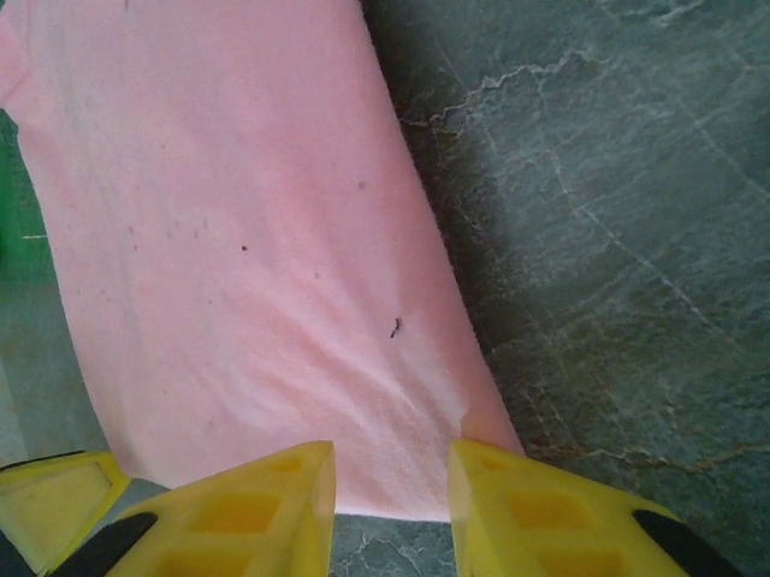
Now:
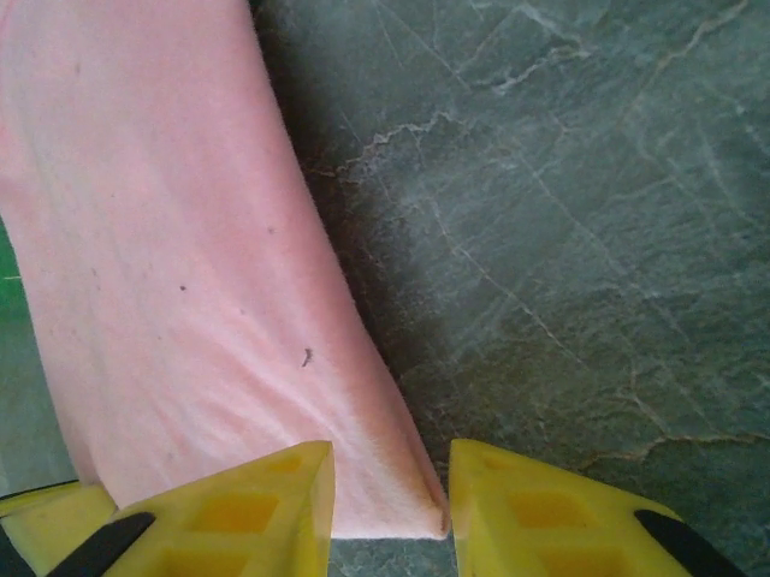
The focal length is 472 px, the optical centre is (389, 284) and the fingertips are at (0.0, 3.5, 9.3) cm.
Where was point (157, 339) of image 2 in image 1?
[205, 303]
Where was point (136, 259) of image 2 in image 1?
[186, 216]
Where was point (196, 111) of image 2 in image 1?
[273, 46]
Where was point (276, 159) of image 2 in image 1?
[372, 103]
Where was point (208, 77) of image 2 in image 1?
[290, 7]
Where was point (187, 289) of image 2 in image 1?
[248, 249]
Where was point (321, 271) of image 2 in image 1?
[418, 230]
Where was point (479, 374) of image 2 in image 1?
[594, 351]
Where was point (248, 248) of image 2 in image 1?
[330, 205]
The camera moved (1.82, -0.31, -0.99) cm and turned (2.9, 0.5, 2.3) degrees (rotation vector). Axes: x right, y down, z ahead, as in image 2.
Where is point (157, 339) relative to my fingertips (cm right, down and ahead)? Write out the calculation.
In image 1: (205, 303)
Lens distortion: small
Corrected for the turn = (205, 303) rotated by (-2.9, -0.5, -2.3) degrees = (201, 335)
Shift in x = 201 − 157 = 44 px
Pixels from centre = 201 − 389 = -188 px
Depth = (focal length × move right − pixels from centre × move ahead) ÷ shift = (472 × 1.82 − (-188) × (-0.99)) ÷ 44 = (859.04 − 186.12) ÷ 44 = 672.92 ÷ 44 = 15.3 cm
Right of the camera = (x − centre x) × depth ÷ focal length = (157 − 389) × 15.3 ÷ 472 = -7.5 cm
Down from the camera = (y − centre y) × depth ÷ focal length = (339 − 284) × 15.3 ÷ 472 = 1.8 cm
From the fingertips = (right, down, depth) − fingertips = (-7.5, 1.8, 15.3) − (0.0, 3.5, 9.3) = (-7.5, -1.7, 6.0) cm
Between the fingers? no
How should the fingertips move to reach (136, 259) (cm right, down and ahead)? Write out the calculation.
In image 1: (186, 216)
Lens distortion: small
Corrected for the turn = (186, 216) rotated by (-2.9, -0.5, -2.3) degrees = (180, 248)
Shift in x = 180 − 136 = 44 px
Pixels from centre = 180 − 389 = -209 px
Depth = (focal length × move right − pixels from centre × move ahead) ÷ shift = (472 × 1.82 − (-209) × (-0.99)) ÷ 44 = (859.04 − 206.91) ÷ 44 = 652.13 ÷ 44 = 14.8 cm
Right of the camera = (x − centre x) × depth ÷ focal length = (136 − 389) × 14.8 ÷ 472 = -7.9 cm
Down from the camera = (y − centre y) × depth ÷ focal length = (259 − 284) × 14.8 ÷ 472 = -0.8 cm
From the fingertips = (right, down, depth) − fingertips = (-7.9, -0.8, 14.8) − (0.0, 3.5, 9.3) = (-7.9, -4.3, 5.5) cm
Between the fingers? no
